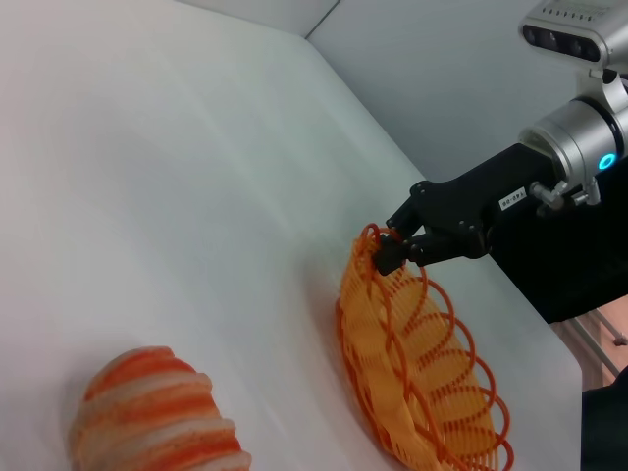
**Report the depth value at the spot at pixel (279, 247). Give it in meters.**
Approximately 0.427m.

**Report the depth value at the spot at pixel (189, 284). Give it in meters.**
Approximately 0.333m.

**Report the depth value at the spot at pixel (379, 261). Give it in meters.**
Approximately 0.406m.

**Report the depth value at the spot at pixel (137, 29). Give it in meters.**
Approximately 0.490m.

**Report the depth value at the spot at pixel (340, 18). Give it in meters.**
Approximately 0.846m.

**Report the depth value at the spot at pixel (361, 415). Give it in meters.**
Approximately 0.369m.

